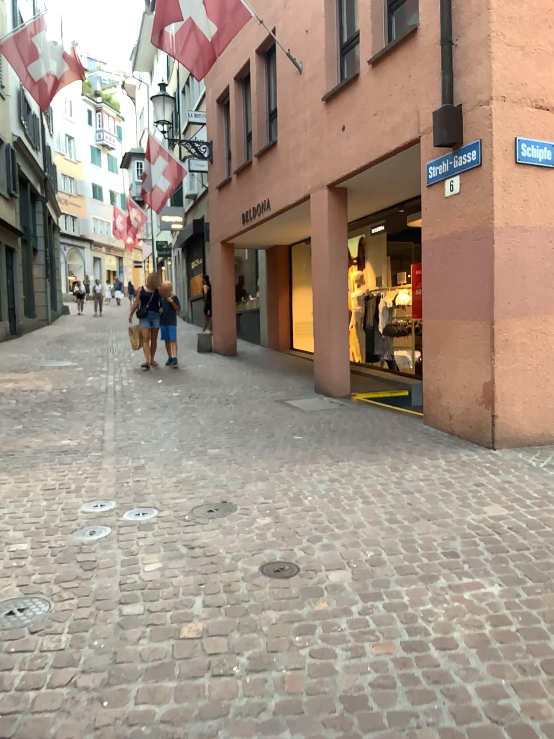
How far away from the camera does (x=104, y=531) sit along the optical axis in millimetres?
3436

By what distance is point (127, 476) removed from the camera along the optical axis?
4434 millimetres

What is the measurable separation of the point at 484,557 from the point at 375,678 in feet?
3.78

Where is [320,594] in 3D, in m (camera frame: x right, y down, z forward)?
(0.19, 1.00, 2.67)

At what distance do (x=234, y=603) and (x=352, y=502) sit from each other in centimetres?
139

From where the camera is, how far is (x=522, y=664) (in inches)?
83.7

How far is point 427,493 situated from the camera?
397 centimetres

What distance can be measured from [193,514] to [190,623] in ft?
4.13

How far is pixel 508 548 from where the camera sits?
10.1 feet

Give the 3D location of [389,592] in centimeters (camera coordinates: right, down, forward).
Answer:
(49, 99, 267)

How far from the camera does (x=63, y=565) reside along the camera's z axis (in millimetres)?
3006

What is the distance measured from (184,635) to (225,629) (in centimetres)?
16

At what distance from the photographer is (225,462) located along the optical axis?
4824mm

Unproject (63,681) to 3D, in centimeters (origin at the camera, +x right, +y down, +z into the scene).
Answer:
(-72, 109, 211)

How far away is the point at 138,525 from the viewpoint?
11.6 feet

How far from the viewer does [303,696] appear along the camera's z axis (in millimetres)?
2004
